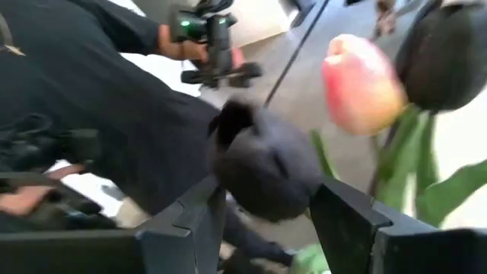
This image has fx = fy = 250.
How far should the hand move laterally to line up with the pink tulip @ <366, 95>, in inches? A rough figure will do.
2 in to the right
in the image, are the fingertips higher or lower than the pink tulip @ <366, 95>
lower
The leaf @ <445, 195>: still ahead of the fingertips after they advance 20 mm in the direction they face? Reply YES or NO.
YES
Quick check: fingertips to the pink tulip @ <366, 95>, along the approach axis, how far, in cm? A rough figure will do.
2 cm
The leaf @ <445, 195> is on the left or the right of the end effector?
right
